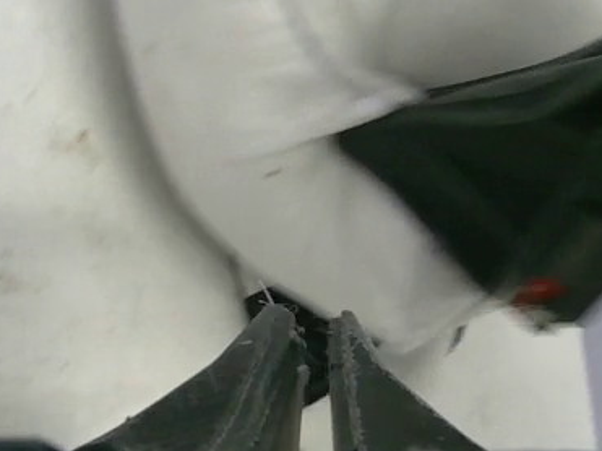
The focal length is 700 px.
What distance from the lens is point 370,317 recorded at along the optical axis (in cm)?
26.4

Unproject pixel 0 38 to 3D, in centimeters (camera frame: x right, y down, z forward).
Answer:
(-10.4, -6.5, 25.1)

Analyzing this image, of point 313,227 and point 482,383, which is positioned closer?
point 313,227

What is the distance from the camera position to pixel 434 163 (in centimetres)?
22.6

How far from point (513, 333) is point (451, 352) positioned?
0.386ft

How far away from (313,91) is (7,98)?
4.20 inches

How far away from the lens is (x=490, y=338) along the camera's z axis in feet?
1.743

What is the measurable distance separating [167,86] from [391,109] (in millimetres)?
77

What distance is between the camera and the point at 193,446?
0.253 ft

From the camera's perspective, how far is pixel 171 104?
0.246m

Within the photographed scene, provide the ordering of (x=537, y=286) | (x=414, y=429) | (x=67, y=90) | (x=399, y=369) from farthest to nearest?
(x=399, y=369)
(x=67, y=90)
(x=537, y=286)
(x=414, y=429)

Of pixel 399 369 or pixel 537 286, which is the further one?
pixel 399 369

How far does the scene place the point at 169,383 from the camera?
0.919ft

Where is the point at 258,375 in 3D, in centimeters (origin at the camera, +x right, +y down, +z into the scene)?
(-0.6, 2.2, 10.2)

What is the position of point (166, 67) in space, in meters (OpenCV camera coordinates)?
(-0.045, -0.053, 0.240)

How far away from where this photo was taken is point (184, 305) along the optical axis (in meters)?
0.294

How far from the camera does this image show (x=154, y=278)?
28.4 cm

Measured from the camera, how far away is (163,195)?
0.973ft

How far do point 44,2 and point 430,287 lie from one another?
0.178 metres

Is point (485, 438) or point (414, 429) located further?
point (485, 438)

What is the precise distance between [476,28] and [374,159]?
56 millimetres

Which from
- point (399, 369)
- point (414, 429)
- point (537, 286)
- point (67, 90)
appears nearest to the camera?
point (414, 429)

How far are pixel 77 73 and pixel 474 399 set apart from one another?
1.153ft
